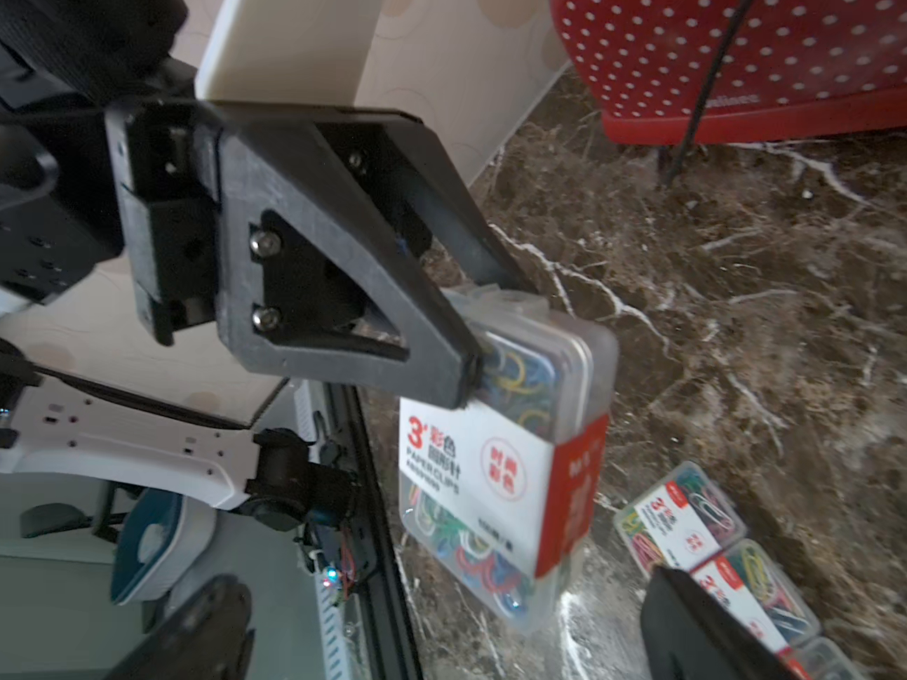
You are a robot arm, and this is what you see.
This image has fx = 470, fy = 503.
In this wrist-cam shot, is the red toaster on the left or the right side of the fingers?
Right
gripper pushed 16 centimeters where it points... still short of the red toaster?
Yes
Up or down in my own frame, to aim at the red toaster?
Up
